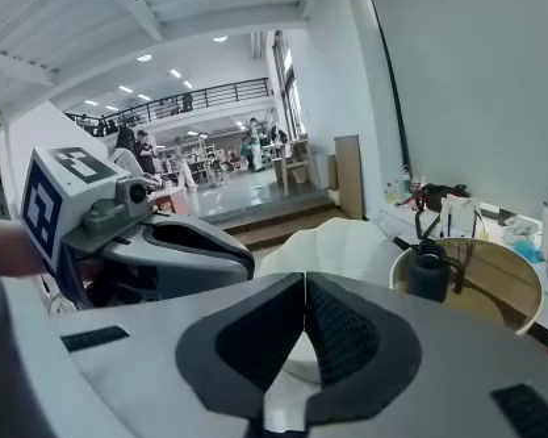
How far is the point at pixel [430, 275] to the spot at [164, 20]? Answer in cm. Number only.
327
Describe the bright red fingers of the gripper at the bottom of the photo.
The gripper's fingers are black rather than red, with a textured inner surface.
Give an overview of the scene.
A gripper with dark fingers is in the foreground, and a second handheld device with black-and-white square markers is on the left. Beyond them are a pale, ruffled white object and a round tan container with a dark object at its edge, next to a cluttered white surface. In the background, people stand in a large white room with a railed upper level and ceiling lights.
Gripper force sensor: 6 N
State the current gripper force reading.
6 N
